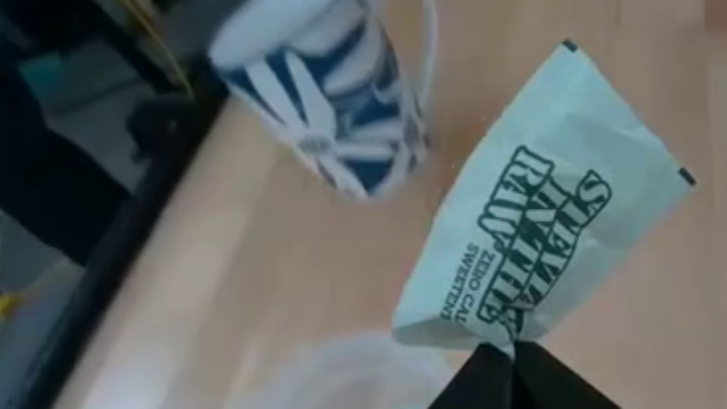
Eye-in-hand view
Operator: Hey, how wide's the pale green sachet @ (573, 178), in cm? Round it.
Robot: My estimate is 3 cm.
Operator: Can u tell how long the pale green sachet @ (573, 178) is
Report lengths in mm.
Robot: Approximately 53 mm.
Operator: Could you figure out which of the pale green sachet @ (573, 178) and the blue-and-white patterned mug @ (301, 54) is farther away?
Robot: Looks like the blue-and-white patterned mug.
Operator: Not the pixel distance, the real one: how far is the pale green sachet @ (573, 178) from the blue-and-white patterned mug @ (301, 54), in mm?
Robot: 208 mm
